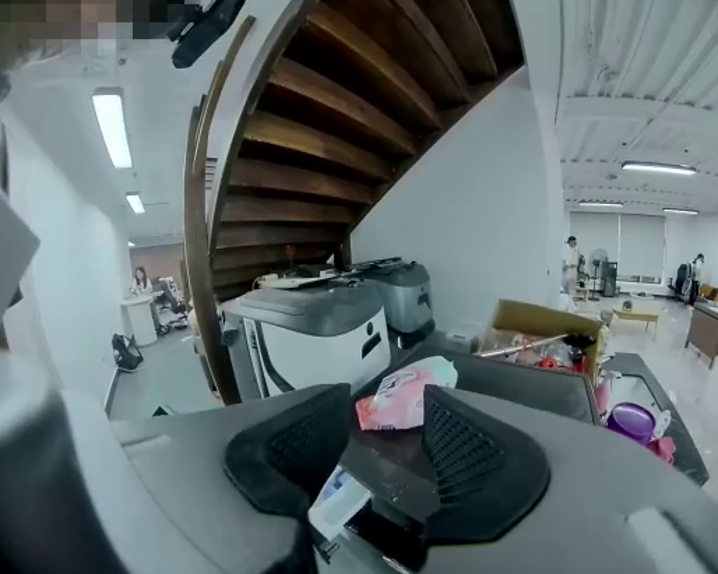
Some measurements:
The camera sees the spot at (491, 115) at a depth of 102.0 cm.
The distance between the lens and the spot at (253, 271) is 189.9 cm.
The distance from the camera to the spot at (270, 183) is 113.4 cm.
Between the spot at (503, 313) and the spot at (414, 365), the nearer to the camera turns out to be the spot at (414, 365).
